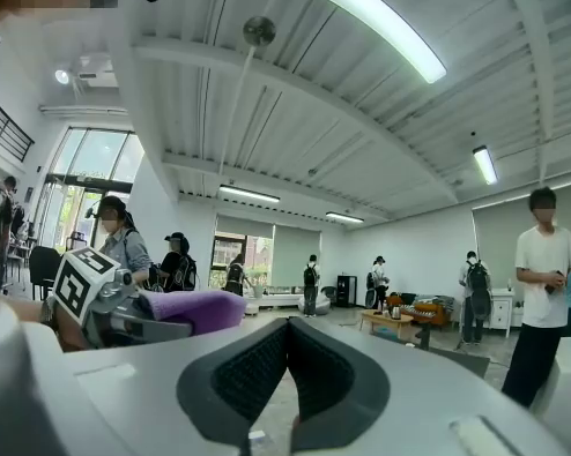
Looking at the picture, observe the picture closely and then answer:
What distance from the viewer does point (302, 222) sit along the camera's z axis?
18.734 ft

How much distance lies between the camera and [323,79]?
1.369 meters

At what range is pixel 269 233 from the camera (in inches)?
214.13

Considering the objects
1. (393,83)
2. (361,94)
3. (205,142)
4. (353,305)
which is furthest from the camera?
(353,305)

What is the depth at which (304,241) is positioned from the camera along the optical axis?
583.0 cm

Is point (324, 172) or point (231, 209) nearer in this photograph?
point (324, 172)

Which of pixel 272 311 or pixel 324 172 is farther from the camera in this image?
pixel 272 311

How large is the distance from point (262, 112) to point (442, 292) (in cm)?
503.7

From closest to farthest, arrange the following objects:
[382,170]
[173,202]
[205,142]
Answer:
[205,142]
[382,170]
[173,202]

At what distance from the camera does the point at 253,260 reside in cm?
513.9

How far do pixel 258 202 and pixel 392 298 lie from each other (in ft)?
14.469

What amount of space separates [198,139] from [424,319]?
5.413 metres

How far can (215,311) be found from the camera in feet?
0.694

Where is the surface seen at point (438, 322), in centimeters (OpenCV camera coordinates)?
(318.6, 196.5, 265.4)

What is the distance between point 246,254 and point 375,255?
392.5 cm

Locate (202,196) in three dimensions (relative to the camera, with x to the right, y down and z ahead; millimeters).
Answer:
(-2259, -859, 4523)

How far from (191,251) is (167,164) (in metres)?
2.499

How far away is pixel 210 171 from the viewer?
281.7 cm

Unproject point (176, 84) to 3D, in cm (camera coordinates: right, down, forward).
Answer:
(-117.8, -154.7, 140.1)

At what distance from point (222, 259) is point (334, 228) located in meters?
3.933

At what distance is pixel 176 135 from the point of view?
2.204 m

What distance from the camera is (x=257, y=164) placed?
116.05 inches

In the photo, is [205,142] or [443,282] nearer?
[205,142]
